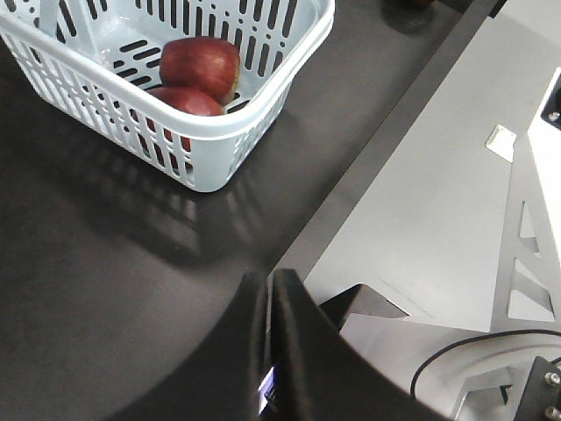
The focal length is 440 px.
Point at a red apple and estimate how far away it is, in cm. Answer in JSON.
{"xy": [203, 63], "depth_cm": 41.8}
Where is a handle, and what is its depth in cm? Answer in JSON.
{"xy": [49, 19], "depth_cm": 31.6}
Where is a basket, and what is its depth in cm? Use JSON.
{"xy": [82, 66], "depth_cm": 29.5}
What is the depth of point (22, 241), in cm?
37.7
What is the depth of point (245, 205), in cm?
42.3
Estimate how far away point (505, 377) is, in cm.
42.4
